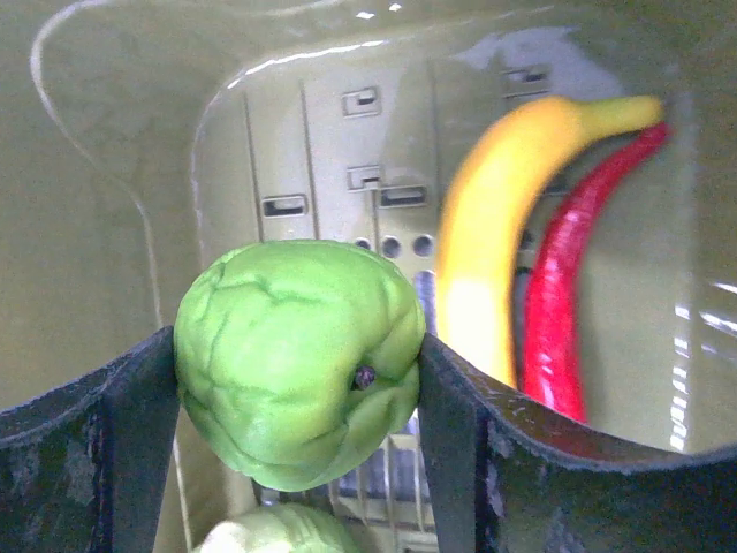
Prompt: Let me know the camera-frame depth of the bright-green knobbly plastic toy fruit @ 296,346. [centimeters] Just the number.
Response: 10.4

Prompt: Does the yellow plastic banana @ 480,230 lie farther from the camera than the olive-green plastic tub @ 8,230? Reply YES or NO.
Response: YES

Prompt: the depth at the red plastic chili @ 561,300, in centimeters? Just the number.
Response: 22.6

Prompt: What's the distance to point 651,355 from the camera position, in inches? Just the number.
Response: 9.4

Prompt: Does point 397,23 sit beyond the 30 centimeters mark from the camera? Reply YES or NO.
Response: NO

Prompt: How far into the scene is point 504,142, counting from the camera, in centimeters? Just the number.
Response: 20.6

